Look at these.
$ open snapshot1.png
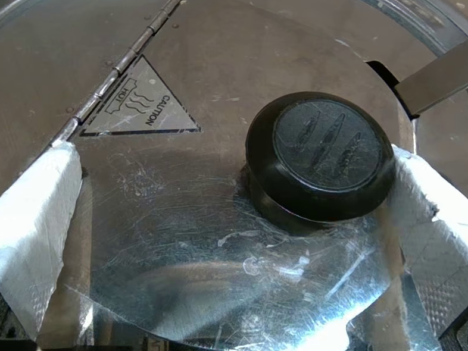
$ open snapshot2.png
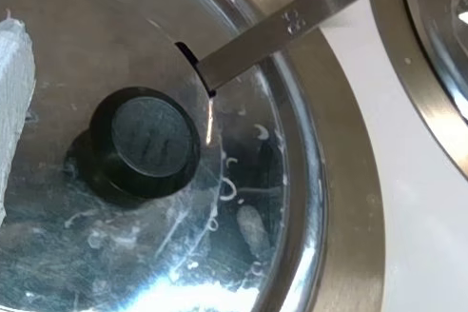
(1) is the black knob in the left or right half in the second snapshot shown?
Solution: left
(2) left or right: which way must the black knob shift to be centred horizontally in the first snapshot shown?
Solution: left
